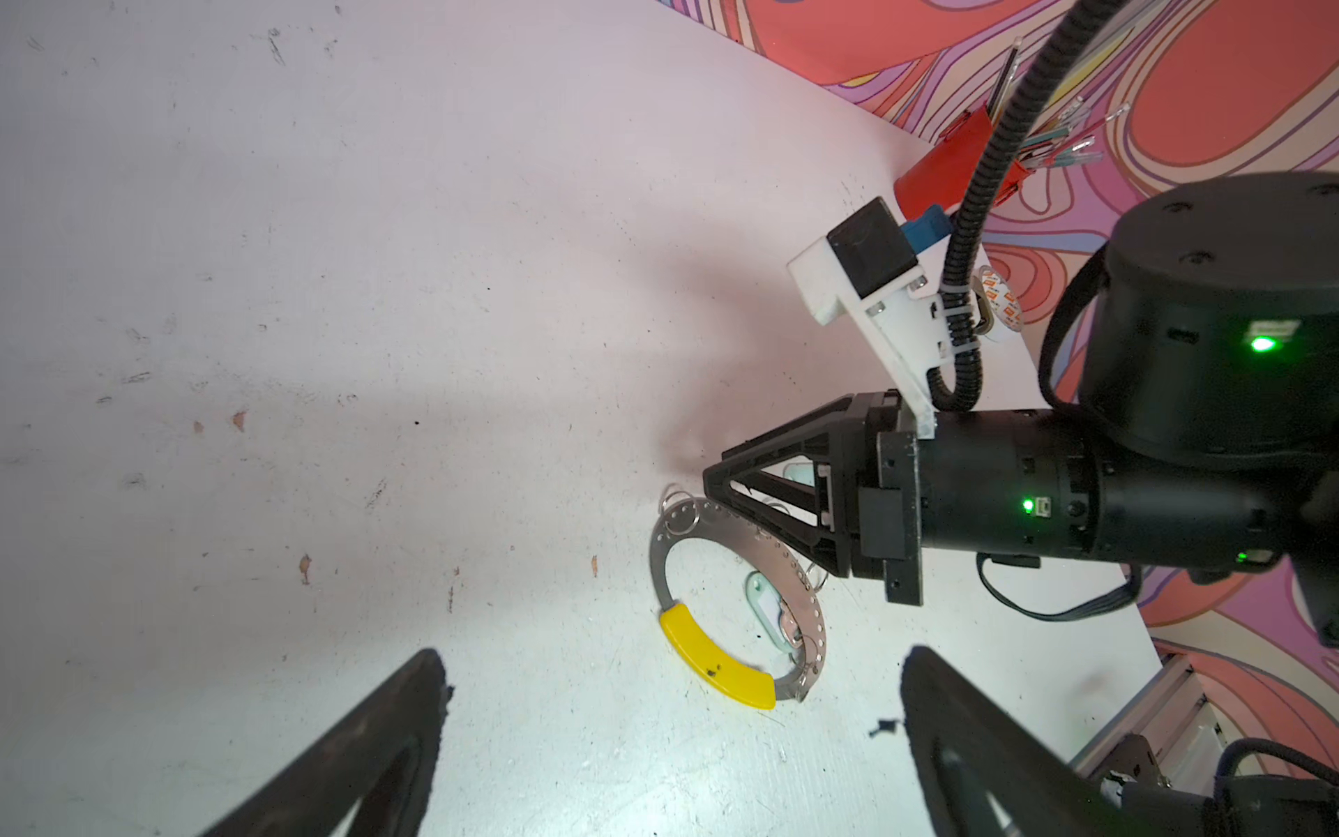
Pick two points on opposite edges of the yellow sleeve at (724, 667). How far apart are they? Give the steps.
True size ≈ 8.6 cm
Opposite edges: (661, 615), (773, 707)
Apparent size = √((773 − 661)² + (707 − 615)²) = 145 px
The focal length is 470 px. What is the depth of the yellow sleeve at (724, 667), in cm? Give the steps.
Distance from the camera = focal length × true size ÷ apparent size = 470 × 8.6 ÷ 145 = 27.9 cm
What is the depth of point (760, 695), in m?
0.269
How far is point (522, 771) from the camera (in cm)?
20.1
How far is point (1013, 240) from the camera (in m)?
0.726
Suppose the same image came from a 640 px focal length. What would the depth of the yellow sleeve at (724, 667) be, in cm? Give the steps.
Distance from the camera = focal length × true size ÷ apparent size = 640 × 8.6 ÷ 145 = 38.0 cm
